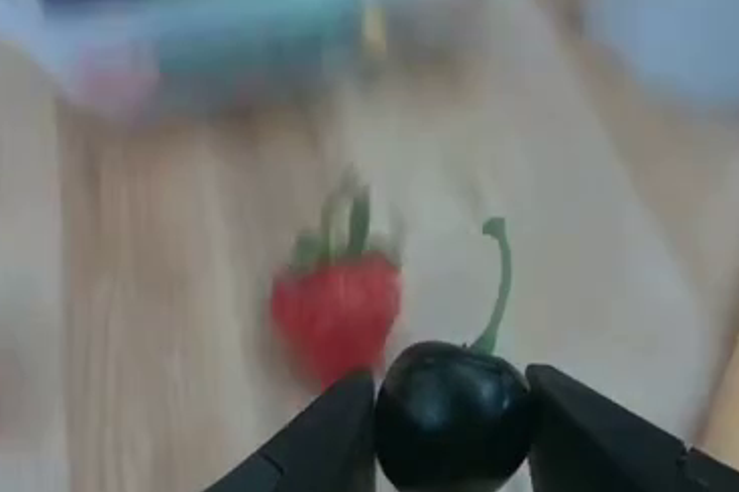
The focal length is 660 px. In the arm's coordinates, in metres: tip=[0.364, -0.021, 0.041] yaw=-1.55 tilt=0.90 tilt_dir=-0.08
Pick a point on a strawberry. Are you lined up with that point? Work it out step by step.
Strawberry: pixel (338, 309)
Where the gripper would land if lowered vertically: (452, 388)
Offset right in the picture ~ -0.018 m
Offset up in the picture ~ 0.031 m
Picture right, in the arm's axes = (cos(yaw), sin(yaw)) = (cos(-1.55), sin(-1.55)) = (0.021, -1.000)
Picture up, in the arm's axes = (-sin(yaw), cos(yaw)) = (1.000, 0.021)
Move = offset right * picture right + offset up * picture up = -0.018 * (0.021, -1.000) + 0.031 * (1.000, 0.021) = (0.031, 0.019) m
Target = tip + move = (0.364, -0.021) + (0.031, 0.019) = (0.395, -0.002) m
Length of the move = sqrt(0.031**2 + 0.019**2) = 0.036 m
Lined up (within 0.02 m)? 0.036 >= 0.02, so no
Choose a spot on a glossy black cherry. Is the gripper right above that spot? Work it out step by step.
Glossy black cherry: pixel (451, 422)
Where the gripper would land if lowered vertically: (452, 388)
Offset right in the picture ~ -0.003 m
Offset up in the picture ~ -0.009 m
Picture right, in the arm's axes = (cos(yaw), sin(yaw)) = (cos(-1.55), sin(-1.55)) = (0.021, -1.000)
Picture up, in the arm's axes = (-sin(yaw), cos(yaw)) = (1.000, 0.021)
Move = offset right * picture right + offset up * picture up = -0.003 * (0.021, -1.000) + (-0.009) * (1.000, 0.021) = (-0.009, 0.003) m
Target = tip + move = (0.364, -0.021) + (-0.009, 0.003) = (0.355, -0.018) m
Length of the move = sqrt((-0.009)**2 + 0.003**2) = 0.009 m
Lined up (within 0.02 m)? 0.009 < 0.02, so yes
